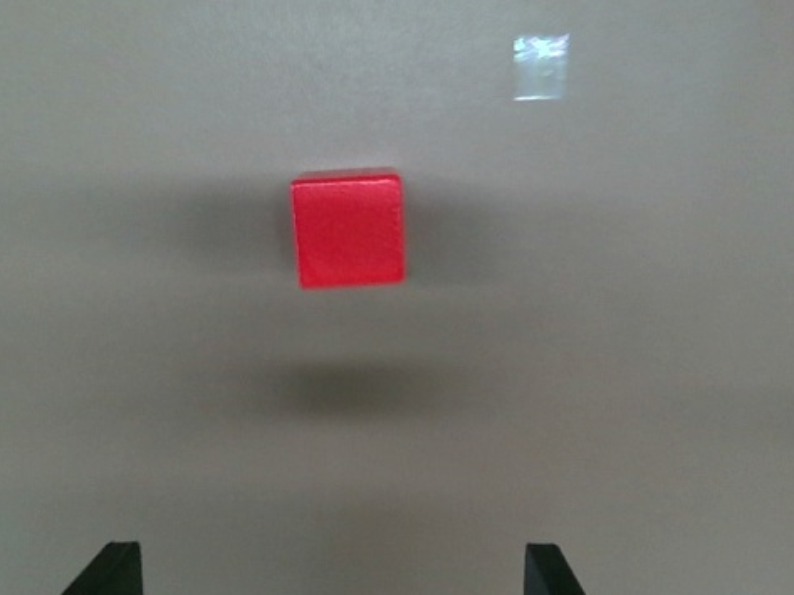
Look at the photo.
1. find the forward offset of the red cube at pixel 349,231 from the fingertips along the approach axis
Tell me briefly.
Roughly 14.2cm ahead of the tips.
2. Is the pointing axis of your fingers within 4.5cm of the red cube at pixel 349,231? Yes or no?
no
